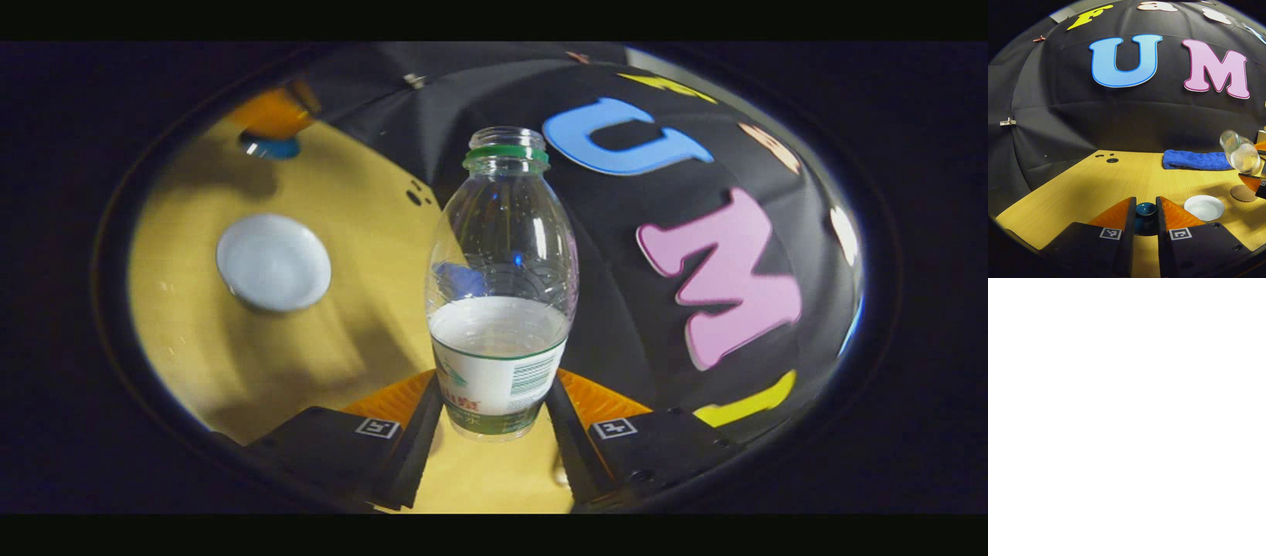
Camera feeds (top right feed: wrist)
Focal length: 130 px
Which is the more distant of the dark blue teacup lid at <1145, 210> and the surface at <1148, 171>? The surface at <1148, 171>.
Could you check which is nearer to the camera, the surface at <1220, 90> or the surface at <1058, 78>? The surface at <1220, 90>.
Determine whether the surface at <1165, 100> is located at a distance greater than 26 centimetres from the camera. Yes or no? Yes.
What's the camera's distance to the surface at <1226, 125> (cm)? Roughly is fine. 40 centimetres.
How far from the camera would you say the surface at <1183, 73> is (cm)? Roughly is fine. 37 centimetres.
